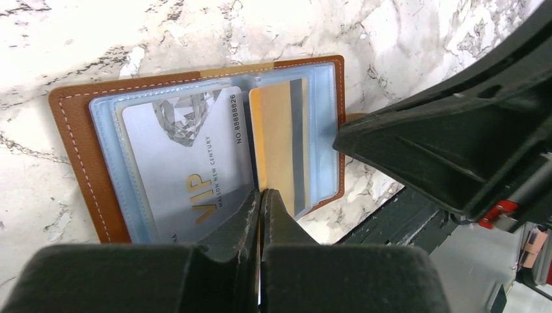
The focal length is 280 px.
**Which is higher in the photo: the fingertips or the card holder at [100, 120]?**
The card holder at [100, 120] is higher in the photo.

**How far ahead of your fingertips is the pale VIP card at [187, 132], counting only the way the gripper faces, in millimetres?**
The pale VIP card at [187, 132] is 9 millimetres ahead.

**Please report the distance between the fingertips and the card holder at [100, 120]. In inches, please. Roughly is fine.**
It's 3 inches.

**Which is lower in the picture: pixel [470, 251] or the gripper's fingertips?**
In the picture, pixel [470, 251] appears lower than the gripper's fingertips.

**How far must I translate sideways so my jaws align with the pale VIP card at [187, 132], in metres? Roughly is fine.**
From here, 0.03 metres to the left.

